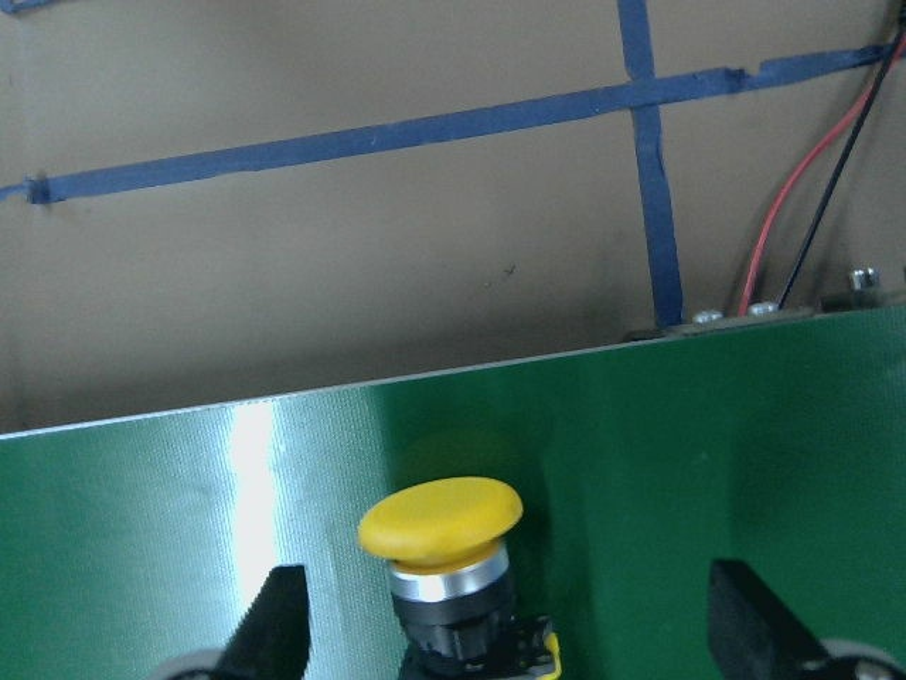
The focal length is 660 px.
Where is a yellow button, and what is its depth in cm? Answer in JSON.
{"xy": [445, 523], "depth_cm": 15.6}
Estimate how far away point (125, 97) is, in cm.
26.1
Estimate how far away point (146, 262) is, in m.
0.26
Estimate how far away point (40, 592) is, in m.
0.19
